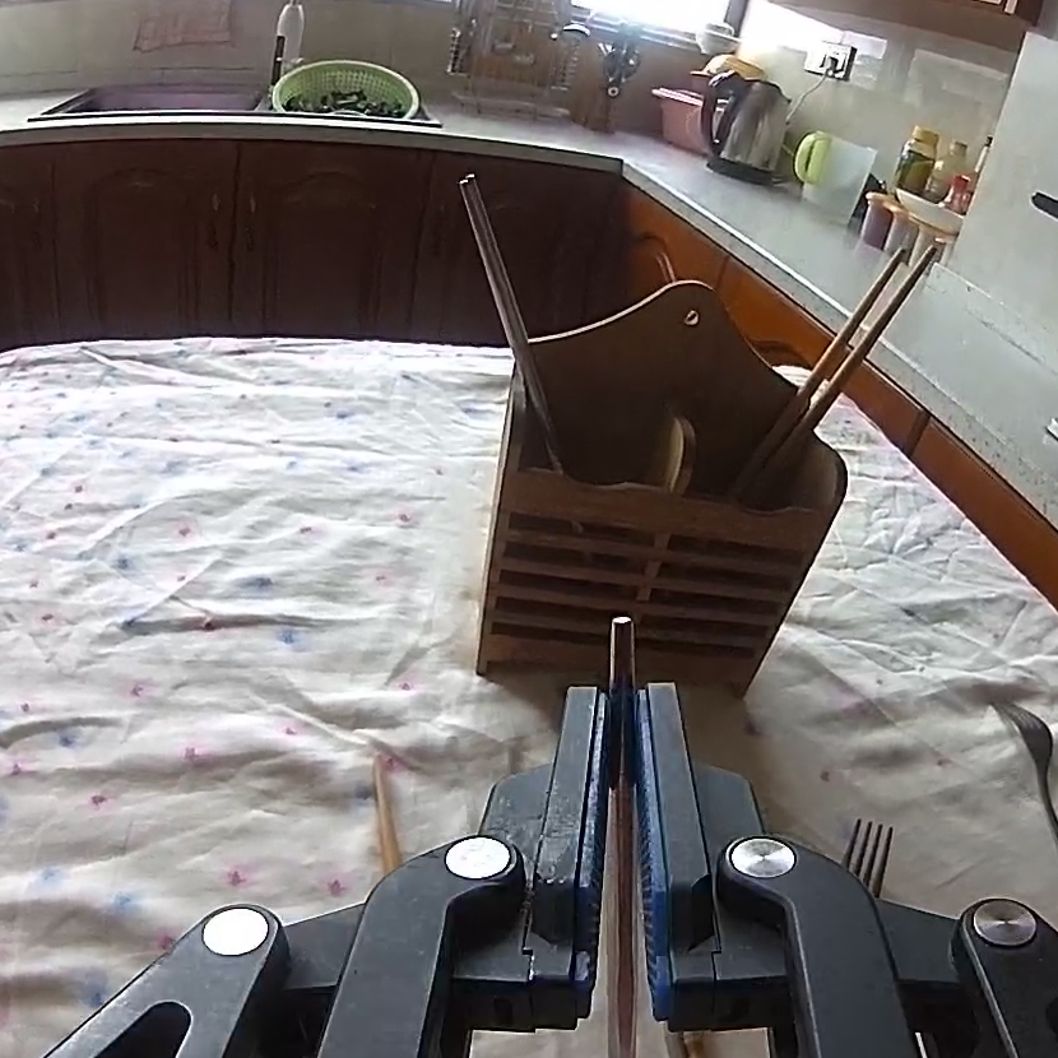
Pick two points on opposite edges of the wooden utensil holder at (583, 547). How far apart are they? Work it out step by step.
Actual span: about 14.7 cm
Edges: (498, 469), (841, 502)
Span in the image = sqrt((841 - 498)^2 + (502 - 469)^2) = 345 px
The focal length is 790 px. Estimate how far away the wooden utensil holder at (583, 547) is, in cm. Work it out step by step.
Distance from the camera = focal length * actual span / span in the image = 790 * 14.7 / 345 = 33.7 cm
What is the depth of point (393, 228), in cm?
134.6
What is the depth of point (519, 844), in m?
0.078
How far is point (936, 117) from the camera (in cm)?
135.0
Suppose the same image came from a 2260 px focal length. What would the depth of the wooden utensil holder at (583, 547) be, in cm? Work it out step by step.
Distance from the camera = focal length * actual span / span in the image = 2260 * 14.7 / 345 = 96.3 cm
